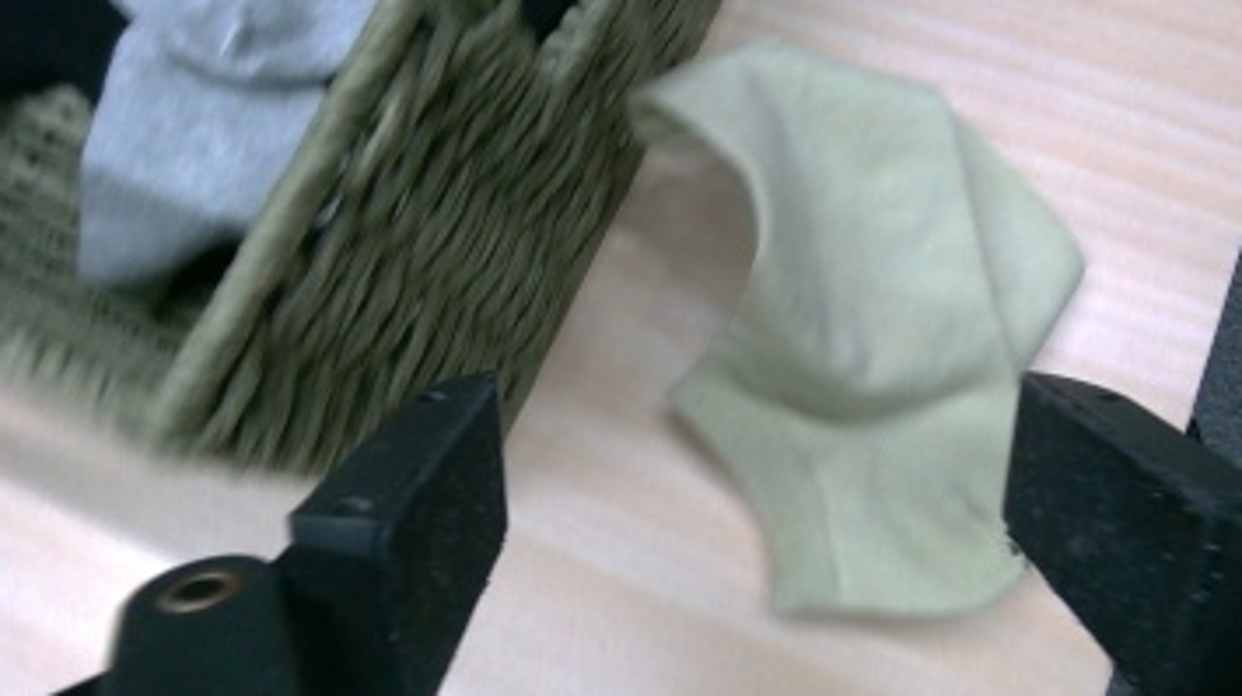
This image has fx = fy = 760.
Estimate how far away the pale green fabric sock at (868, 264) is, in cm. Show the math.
True span ≈ 15.2 cm
Opposite edges: (843, 63), (912, 615)
Span in pixels = √((912 − 843)² + (615 − 63)²) = 556 px
Depth = focal length × true span ÷ span in pixels = 760 × 15.2 ÷ 556 = 20.8 cm
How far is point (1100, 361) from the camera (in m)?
0.206
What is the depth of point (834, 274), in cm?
20.9
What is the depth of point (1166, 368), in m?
0.204
